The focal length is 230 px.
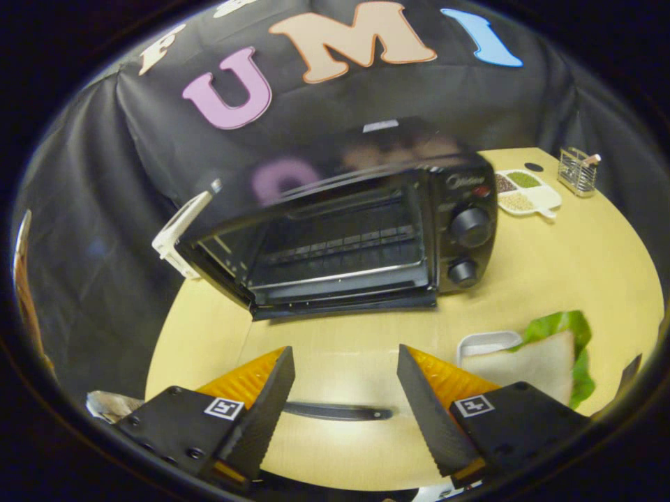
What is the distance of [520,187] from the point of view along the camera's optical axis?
34.0 cm

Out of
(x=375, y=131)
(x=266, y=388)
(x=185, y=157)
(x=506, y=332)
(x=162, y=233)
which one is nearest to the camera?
(x=266, y=388)

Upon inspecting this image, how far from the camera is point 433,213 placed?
168 mm

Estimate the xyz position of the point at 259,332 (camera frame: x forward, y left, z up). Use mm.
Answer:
(334, 125, -150)

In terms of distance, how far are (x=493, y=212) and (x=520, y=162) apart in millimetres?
507

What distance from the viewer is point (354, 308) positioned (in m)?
0.278

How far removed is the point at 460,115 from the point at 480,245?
530 millimetres

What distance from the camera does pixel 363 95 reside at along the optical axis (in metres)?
0.451

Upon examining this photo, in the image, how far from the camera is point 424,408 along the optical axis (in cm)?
7.4

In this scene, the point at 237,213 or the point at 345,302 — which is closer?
the point at 237,213

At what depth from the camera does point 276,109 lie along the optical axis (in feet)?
1.650

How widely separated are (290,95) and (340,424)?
767 mm

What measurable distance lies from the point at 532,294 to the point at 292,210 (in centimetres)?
30.7

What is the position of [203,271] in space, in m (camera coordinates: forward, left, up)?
(0.254, 0.166, -0.028)

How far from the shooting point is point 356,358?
249mm

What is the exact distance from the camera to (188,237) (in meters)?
0.224

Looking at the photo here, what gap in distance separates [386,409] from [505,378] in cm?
13.7

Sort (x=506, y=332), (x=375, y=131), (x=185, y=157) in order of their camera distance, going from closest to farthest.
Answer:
(x=506, y=332), (x=375, y=131), (x=185, y=157)

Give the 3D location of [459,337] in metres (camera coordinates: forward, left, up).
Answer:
(0.219, -0.143, -0.114)

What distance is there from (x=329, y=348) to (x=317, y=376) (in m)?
0.046

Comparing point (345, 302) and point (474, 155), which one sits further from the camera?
point (345, 302)

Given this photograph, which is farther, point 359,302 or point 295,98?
point 295,98

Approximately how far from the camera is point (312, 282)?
30.9cm
